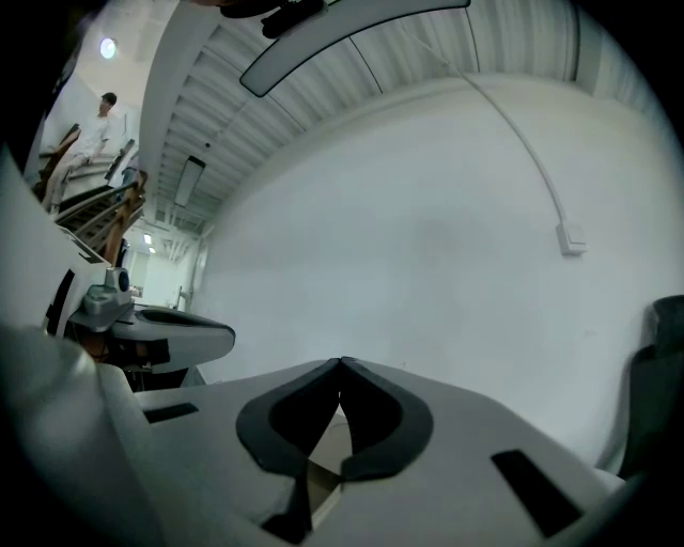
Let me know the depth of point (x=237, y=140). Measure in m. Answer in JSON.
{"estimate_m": 1.212}
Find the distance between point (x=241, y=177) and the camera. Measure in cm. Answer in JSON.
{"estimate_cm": 178.5}
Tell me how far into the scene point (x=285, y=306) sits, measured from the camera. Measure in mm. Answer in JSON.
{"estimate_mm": 734}
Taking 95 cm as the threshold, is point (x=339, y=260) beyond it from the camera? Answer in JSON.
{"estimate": false}
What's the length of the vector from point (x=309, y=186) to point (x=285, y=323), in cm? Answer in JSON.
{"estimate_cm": 77.4}
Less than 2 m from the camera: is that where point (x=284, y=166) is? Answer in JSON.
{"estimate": true}
